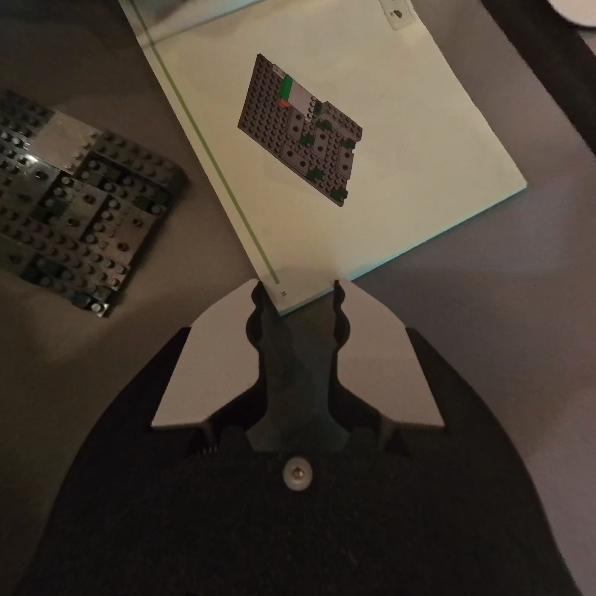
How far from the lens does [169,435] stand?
60mm

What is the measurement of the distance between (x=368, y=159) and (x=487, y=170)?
76mm

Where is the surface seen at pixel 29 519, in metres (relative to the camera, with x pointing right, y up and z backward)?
(-0.137, -0.113, -0.128)

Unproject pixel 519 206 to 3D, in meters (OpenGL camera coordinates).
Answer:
(0.140, 0.057, -0.158)

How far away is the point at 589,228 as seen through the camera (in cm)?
15.7

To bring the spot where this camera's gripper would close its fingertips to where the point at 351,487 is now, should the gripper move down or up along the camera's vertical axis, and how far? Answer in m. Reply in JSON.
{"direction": "down", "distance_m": 0.044}

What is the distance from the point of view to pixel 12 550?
12.6 cm

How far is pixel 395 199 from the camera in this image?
15.5 cm

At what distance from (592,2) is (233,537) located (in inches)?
14.13

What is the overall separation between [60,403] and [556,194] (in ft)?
1.047

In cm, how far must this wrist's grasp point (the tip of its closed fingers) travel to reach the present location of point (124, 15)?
21.9

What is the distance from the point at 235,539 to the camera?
0.135ft

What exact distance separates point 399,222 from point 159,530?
164mm

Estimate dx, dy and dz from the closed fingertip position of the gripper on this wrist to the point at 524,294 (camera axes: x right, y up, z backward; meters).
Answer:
(0.136, -0.006, -0.006)

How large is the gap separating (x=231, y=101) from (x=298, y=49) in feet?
0.193

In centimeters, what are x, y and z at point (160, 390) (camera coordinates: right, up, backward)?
(-3.8, -2.6, -7.0)

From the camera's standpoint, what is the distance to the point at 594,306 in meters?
0.150

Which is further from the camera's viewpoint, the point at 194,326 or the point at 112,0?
the point at 112,0

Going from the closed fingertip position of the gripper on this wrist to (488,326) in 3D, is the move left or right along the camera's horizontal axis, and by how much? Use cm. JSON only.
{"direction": "right", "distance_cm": 11.1}

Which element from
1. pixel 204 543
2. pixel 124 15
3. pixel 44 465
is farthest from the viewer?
pixel 124 15

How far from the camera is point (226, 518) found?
4.4 centimetres

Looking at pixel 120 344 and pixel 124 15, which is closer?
pixel 120 344

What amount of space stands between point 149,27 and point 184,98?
0.060 metres

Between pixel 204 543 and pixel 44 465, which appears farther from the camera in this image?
pixel 44 465

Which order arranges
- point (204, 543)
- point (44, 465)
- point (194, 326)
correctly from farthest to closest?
point (44, 465) > point (194, 326) > point (204, 543)

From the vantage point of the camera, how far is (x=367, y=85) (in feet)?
0.540

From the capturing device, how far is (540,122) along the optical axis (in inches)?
6.55
